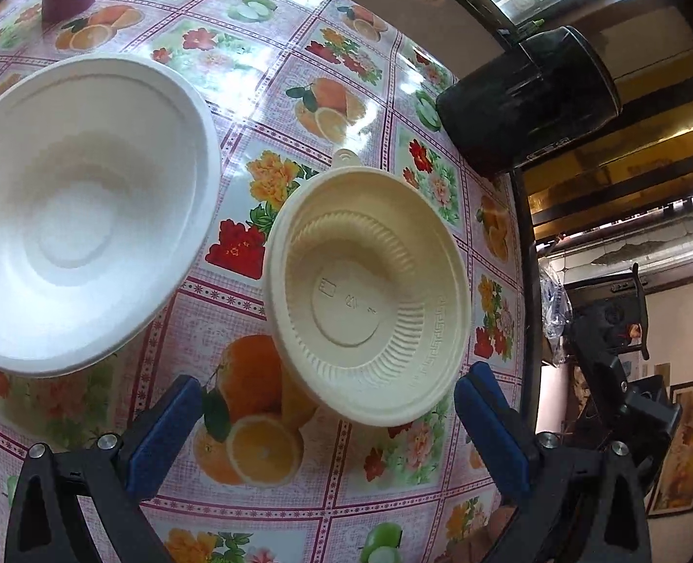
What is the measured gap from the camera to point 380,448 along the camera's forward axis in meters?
0.19

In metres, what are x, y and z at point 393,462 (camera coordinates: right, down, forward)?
(0.037, 0.135, 0.193)

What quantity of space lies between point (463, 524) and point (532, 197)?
52.32 inches

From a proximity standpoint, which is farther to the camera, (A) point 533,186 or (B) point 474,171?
(A) point 533,186

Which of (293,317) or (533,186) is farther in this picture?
(533,186)

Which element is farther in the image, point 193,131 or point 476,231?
point 476,231

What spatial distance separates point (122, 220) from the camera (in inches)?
4.94

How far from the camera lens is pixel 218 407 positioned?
138 millimetres

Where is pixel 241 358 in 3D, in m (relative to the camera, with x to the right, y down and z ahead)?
(-0.057, 0.042, 0.152)

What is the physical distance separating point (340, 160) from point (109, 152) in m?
0.17

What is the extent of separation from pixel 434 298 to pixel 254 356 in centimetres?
13.4

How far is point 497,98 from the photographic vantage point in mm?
284

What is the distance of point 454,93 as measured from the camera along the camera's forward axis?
12.89 inches

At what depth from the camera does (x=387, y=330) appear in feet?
0.70

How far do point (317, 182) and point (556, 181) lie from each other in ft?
4.30

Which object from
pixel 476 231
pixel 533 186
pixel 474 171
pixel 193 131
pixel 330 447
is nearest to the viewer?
pixel 193 131

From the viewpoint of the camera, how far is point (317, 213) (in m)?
0.17

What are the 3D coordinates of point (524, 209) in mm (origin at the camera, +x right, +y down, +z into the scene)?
(307, -124, 440)

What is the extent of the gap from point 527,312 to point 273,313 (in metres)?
0.38

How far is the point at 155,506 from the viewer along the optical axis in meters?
0.10

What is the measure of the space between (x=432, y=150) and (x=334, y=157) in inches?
5.90

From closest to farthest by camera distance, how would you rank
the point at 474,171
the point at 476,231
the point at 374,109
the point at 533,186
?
the point at 374,109, the point at 476,231, the point at 474,171, the point at 533,186

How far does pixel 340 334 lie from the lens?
0.622 ft
